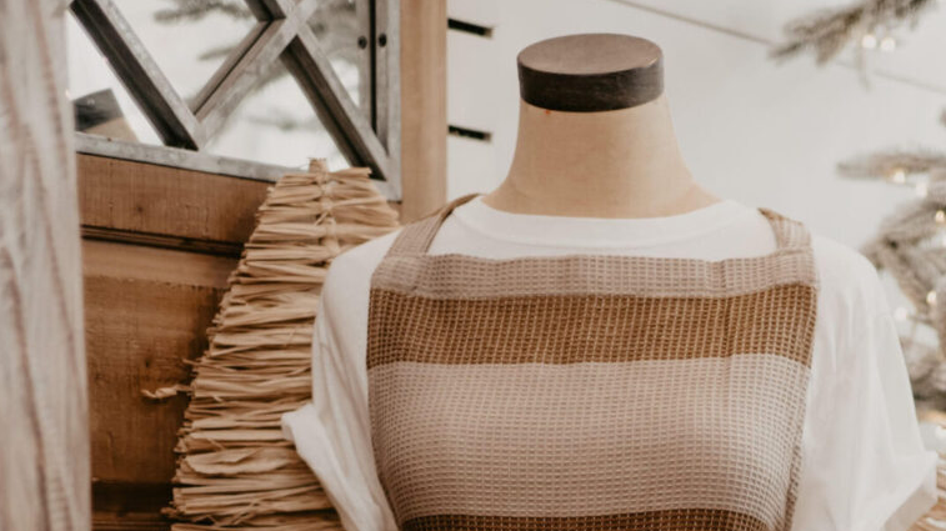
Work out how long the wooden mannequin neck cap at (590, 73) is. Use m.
It comes to about 0.1 meters.
